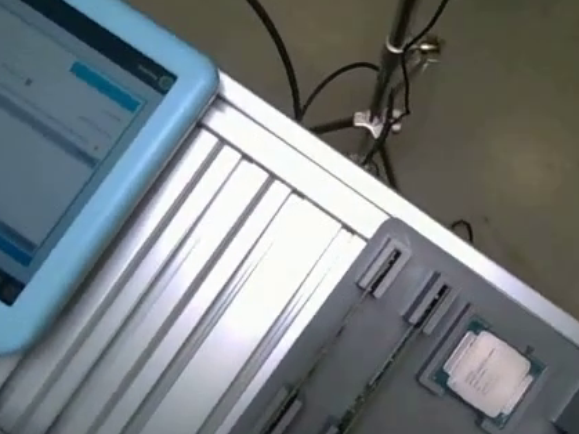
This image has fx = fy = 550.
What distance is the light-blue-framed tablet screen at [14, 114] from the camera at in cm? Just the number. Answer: 33.3
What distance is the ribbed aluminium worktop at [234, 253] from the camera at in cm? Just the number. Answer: 35.4
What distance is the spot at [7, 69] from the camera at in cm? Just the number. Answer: 33.7
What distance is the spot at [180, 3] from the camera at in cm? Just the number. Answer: 125.4
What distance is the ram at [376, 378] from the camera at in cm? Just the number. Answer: 32.3
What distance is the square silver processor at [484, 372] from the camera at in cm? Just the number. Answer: 31.5
